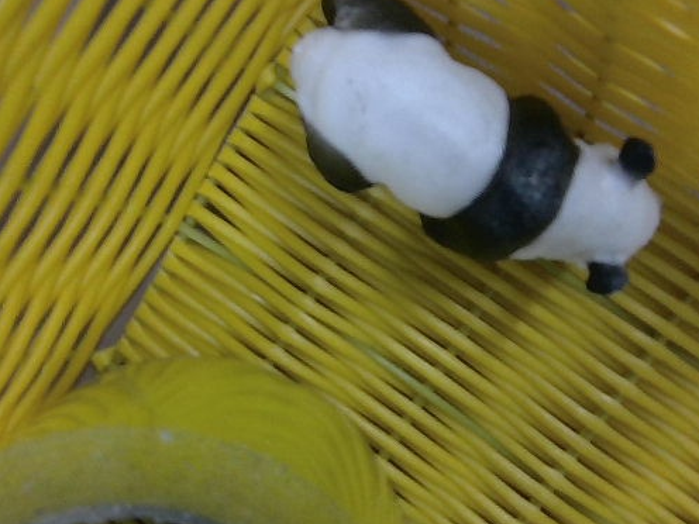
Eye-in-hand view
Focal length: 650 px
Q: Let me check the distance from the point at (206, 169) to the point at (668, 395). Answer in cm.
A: They're about 12.5 cm apart.
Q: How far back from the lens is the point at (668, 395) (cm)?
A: It's roughly 15.5 cm from the lens.
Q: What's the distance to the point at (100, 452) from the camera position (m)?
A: 0.123 m, roughly.
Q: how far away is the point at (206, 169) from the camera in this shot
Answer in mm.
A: 163 mm.
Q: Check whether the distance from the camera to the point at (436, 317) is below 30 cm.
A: yes
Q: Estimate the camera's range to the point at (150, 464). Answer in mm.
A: Depth: 122 mm.
